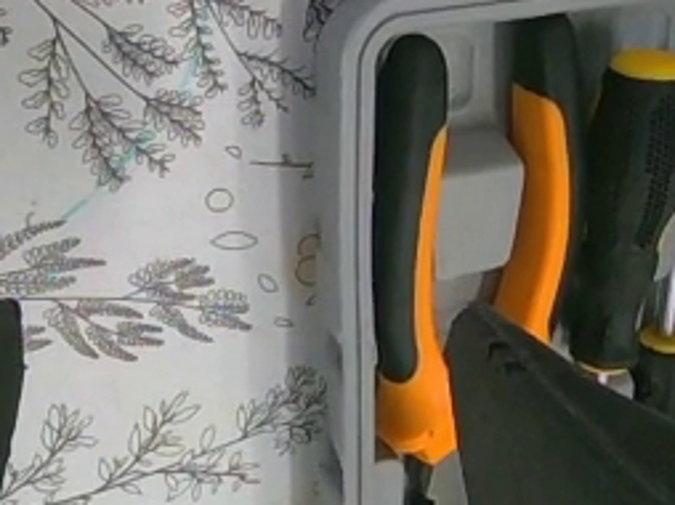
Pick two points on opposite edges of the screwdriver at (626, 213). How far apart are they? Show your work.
Real size ≈ 1.9 cm
Edge pixels: (588, 209), (668, 218)
Size in the image = √((668 - 588)² + (218 - 209)²) = 81 px
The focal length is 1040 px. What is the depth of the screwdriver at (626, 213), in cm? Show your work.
Distance = focal length · real size / size in the image = 1040 · 1.9 / 81 = 24.4 cm
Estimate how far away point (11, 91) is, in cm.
21.2
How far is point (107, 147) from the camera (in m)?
0.224
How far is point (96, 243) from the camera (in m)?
0.230
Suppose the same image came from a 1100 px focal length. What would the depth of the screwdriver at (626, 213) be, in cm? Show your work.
Distance = focal length · real size / size in the image = 1100 · 1.9 / 81 = 25.8 cm
